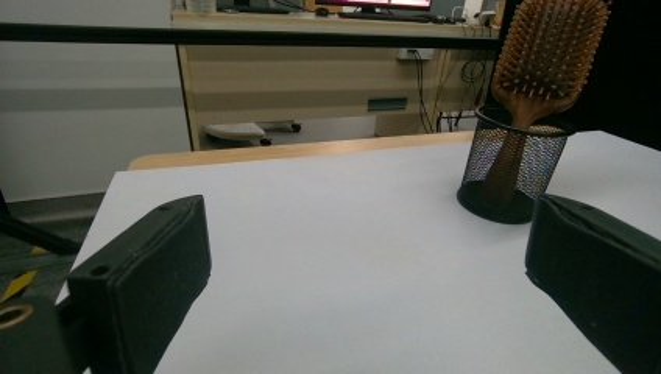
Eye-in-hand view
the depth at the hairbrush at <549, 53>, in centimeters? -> 32.9 centimeters.
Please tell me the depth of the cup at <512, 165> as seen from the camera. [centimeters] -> 31.7 centimeters.
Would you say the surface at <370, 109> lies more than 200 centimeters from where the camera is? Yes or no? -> No.
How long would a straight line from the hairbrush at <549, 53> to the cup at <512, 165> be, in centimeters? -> 12.0 centimeters.
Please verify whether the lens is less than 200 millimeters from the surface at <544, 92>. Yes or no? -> No.
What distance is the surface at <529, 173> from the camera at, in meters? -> 0.316 meters.
